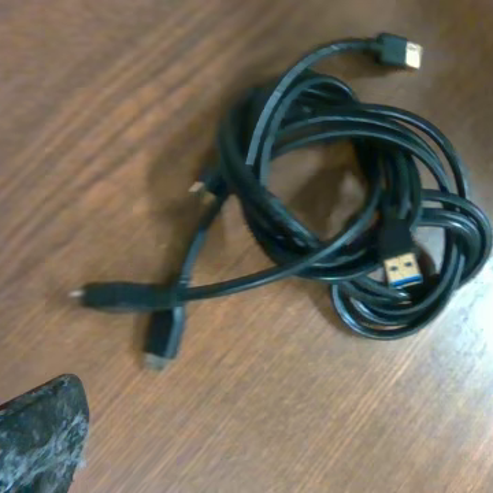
Before approaching the plug @ x=400, y=52, the arm must first move 1.9 in to the right and 2.4 in up.
The remaining forward travel before the fingers are even with the plug @ x=400, y=52 is 7.3 in.
